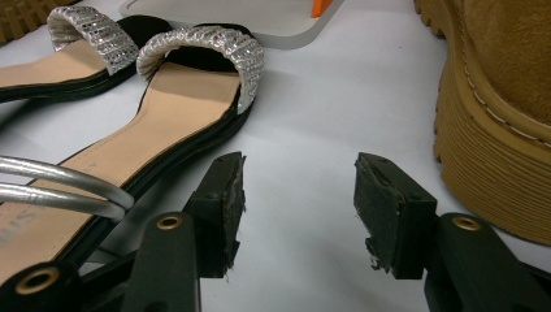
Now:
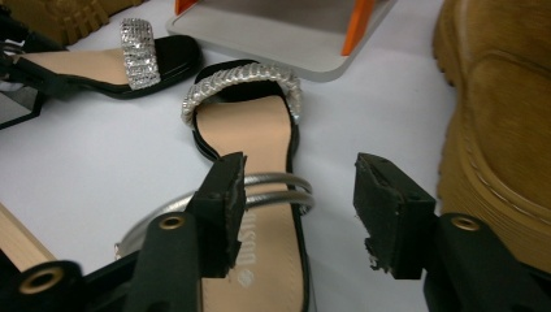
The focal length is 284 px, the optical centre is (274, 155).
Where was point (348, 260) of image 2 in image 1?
[328, 247]
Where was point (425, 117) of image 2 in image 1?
[412, 73]
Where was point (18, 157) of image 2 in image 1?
out of view
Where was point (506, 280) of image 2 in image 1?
on the gripper
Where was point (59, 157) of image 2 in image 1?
out of view
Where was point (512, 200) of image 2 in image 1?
[543, 136]
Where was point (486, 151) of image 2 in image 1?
[497, 77]
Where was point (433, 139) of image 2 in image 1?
[424, 96]
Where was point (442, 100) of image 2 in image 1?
[431, 54]
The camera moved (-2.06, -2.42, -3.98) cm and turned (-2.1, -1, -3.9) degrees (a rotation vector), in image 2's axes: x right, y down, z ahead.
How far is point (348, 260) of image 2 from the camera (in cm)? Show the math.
In image 1: (328, 247)
Lens distortion: small
With the camera's turn undone = (328, 247) rotated by (2.1, 1, 3.9) degrees = (327, 239)
Parallax in x = 327 - 348 = -21 px
Pixels from centre = 327 - 274 = 53 px
Depth = (focal length × move right - pixels from centre × move ahead) / parallax = (284 × (-2.06) - 53 × (-3.98)) / (-21) = (-585.04 - (-210.94)) / (-21) = -374.1 / (-21) = 17.8 cm
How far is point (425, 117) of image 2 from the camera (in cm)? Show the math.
In image 1: (412, 73)
Lens distortion: small
With the camera's turn undone = (412, 73) rotated by (2.1, 1, 3.9) degrees = (425, 71)
Parallax in y = 71 - 117 = -46 px
Pixels from centre = 71 - 155 = -84 px
Depth = (focal length × move down - pixels from centre × move ahead) / parallax = (284 × (-2.42) - (-84) × (-3.98)) / (-46) = (-687.28 - 334.32) / (-46) = -1021.6 / (-46) = 22.2 cm
